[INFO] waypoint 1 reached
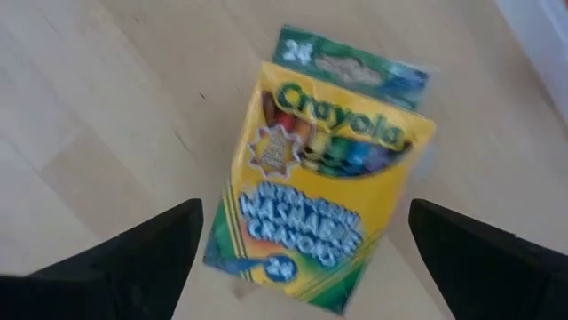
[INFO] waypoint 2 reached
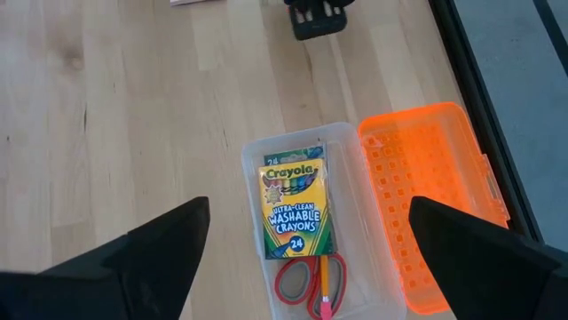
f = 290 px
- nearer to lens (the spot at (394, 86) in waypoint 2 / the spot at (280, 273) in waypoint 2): spot at (280, 273) in waypoint 2
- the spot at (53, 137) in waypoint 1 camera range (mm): 157
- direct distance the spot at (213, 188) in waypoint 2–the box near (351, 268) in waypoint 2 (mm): 181
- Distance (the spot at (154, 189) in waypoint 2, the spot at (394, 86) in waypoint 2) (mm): 327
